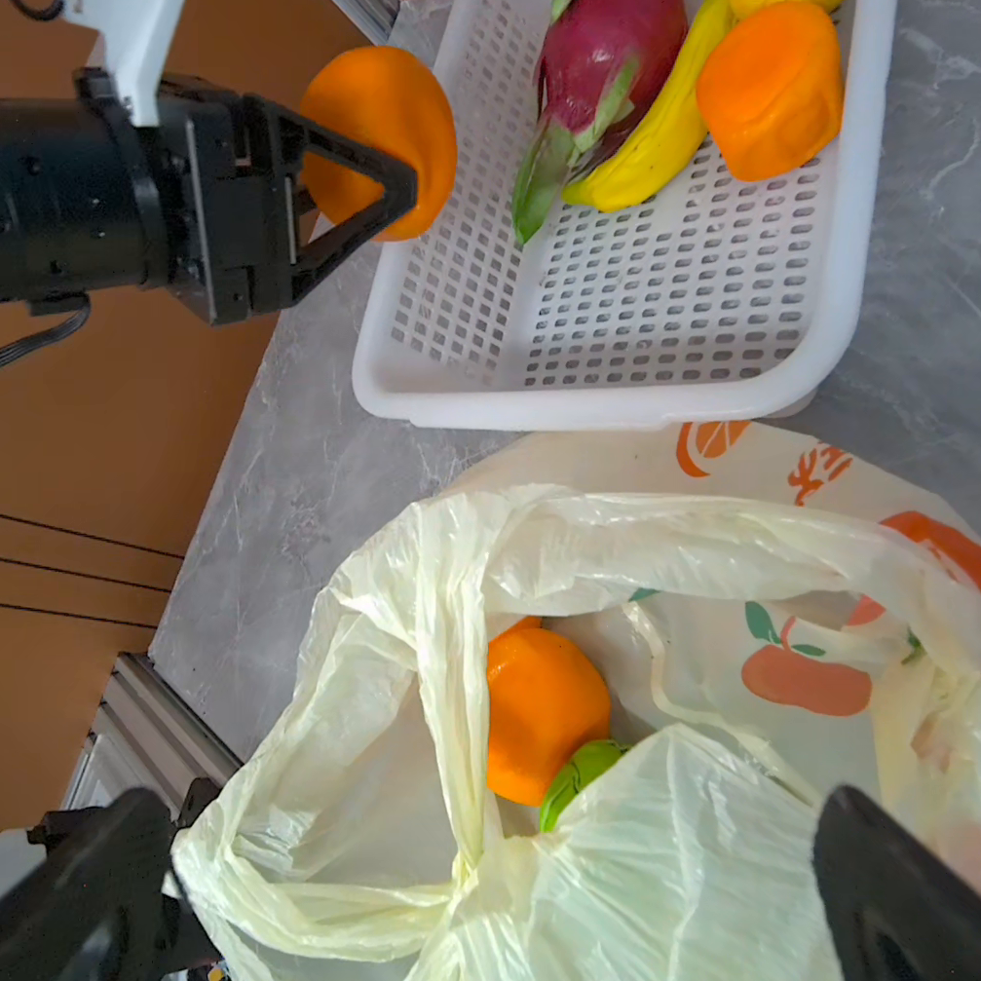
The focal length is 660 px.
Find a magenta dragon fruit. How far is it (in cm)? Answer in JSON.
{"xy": [618, 12], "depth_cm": 37.4}
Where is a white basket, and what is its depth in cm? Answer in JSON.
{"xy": [662, 312], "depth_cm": 38.0}
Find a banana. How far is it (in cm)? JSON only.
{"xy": [669, 133], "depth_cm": 37.8}
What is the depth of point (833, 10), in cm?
35.2
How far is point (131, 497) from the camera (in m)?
0.649
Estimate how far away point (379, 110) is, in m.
0.271
